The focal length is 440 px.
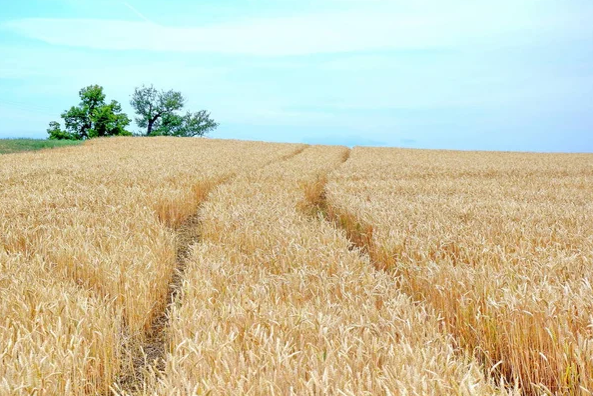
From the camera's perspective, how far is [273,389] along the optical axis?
6.55ft

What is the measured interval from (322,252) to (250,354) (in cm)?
265

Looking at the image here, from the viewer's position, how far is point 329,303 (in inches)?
130

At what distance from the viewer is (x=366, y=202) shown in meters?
8.59

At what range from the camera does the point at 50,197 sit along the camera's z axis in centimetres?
839

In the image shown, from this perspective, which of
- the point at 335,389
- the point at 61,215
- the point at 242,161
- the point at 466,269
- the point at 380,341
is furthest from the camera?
the point at 242,161

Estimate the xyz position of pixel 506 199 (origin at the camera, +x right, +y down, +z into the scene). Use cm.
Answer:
(455, 3, 949)

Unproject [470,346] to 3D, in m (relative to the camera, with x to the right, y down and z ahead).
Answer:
(1.32, 1.12, 3.33)

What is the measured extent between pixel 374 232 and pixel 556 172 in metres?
16.7

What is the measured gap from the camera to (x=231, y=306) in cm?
334

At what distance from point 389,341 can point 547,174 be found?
18597mm

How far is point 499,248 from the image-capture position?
184 inches

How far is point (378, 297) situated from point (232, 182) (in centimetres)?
912

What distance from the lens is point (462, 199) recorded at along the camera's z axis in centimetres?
900

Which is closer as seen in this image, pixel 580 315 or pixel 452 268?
pixel 580 315

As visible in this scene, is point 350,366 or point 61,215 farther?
point 61,215

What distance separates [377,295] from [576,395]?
60.2 inches

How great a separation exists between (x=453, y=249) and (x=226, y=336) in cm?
323

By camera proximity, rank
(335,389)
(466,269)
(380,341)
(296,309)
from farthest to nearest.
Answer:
(466,269) > (296,309) > (380,341) > (335,389)

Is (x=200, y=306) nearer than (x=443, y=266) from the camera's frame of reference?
Yes

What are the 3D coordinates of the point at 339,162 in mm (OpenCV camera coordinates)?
(2260, -1844, 22793)

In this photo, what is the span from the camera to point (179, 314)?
130 inches

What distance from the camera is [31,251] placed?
17.5ft
